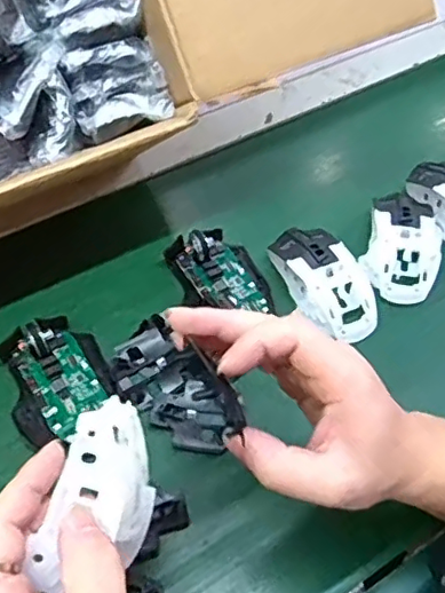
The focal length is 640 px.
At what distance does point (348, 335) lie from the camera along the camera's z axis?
19.87 inches

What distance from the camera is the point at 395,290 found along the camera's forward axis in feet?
1.725

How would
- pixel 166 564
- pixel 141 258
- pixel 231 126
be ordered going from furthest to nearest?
pixel 231 126
pixel 141 258
pixel 166 564

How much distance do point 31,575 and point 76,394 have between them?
0.630 feet

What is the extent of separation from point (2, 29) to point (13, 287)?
39.5cm

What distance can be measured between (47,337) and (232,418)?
0.152 metres

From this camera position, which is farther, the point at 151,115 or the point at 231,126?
the point at 231,126

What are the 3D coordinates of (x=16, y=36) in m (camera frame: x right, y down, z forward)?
(-0.142, -0.180, 0.454)

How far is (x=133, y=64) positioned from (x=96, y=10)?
44 mm

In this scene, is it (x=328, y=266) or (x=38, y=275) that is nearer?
(x=328, y=266)

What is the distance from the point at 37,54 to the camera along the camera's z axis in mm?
457

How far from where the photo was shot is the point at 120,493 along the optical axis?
1.001 feet

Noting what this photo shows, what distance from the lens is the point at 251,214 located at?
3.319ft

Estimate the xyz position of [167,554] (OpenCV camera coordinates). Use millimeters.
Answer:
(-35, 166, 409)

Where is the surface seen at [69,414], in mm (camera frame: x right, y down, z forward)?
(-109, 85, 463)

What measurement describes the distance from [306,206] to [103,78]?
1.965 ft

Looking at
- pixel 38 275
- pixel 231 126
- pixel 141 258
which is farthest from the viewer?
pixel 38 275

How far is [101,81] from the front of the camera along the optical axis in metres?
0.479

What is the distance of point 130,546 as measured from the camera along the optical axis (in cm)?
31.4

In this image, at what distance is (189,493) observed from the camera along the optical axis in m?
0.432

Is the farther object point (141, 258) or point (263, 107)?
point (263, 107)

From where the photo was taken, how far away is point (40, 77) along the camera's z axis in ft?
1.495

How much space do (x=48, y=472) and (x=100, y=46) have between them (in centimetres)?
31.4
